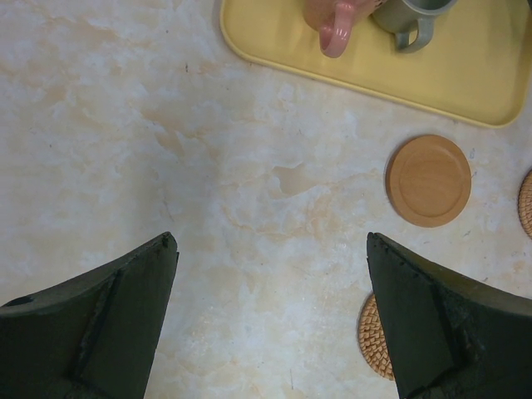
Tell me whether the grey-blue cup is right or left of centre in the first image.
right

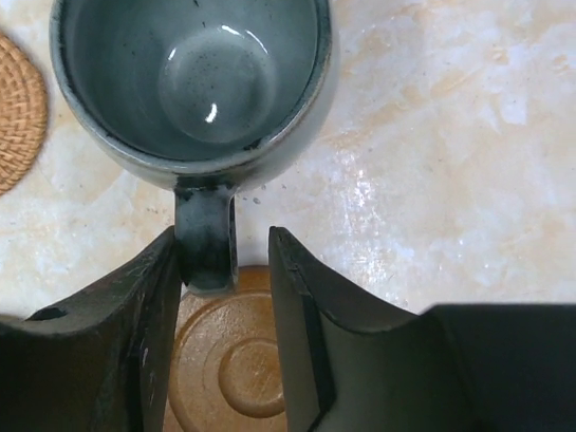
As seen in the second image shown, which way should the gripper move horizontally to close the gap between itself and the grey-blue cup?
left

